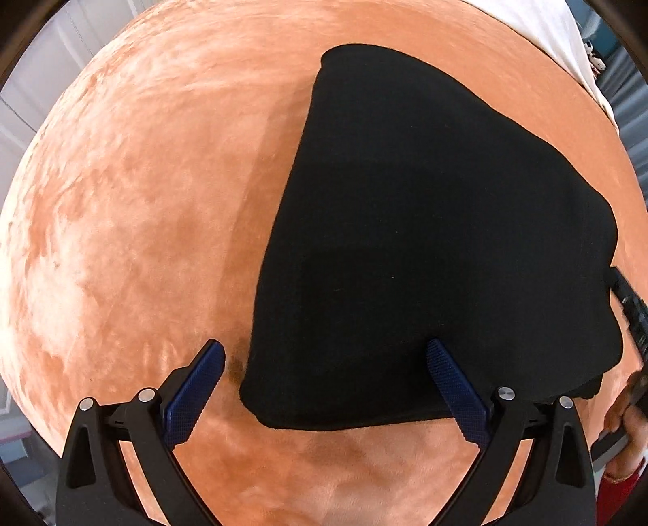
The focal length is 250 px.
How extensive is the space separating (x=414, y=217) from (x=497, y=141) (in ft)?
0.409

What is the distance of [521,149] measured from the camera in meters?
0.154

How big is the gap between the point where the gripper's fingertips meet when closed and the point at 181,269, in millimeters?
94

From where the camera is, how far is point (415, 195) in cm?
12.7

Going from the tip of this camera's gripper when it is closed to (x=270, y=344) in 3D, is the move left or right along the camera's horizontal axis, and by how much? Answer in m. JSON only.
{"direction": "left", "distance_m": 0.026}

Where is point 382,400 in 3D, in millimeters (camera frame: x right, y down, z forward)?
(28, 64, 111)

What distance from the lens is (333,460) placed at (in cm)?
11.8

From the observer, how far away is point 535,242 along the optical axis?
0.450ft

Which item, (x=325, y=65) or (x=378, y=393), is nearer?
(x=378, y=393)

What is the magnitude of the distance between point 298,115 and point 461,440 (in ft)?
0.856

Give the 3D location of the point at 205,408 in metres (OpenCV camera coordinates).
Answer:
(-0.070, 0.079, 0.117)

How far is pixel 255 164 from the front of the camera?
0.147m

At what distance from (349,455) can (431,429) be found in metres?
0.055

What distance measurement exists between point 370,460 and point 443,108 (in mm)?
247

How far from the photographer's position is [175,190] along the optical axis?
139 millimetres

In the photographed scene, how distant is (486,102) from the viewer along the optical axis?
18.3cm

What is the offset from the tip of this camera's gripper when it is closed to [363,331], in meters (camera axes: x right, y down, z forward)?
(0.017, -0.007, -0.016)

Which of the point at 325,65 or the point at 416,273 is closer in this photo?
the point at 416,273

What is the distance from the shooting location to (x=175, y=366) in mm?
120

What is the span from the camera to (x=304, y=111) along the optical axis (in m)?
0.158

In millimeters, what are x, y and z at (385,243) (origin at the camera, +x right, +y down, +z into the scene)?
(29, -14, 121)

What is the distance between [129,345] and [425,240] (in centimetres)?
18.9

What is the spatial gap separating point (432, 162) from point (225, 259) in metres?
0.136

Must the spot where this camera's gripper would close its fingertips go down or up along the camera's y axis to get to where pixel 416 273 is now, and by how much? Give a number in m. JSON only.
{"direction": "up", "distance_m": 0.034}

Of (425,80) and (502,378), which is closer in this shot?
(502,378)
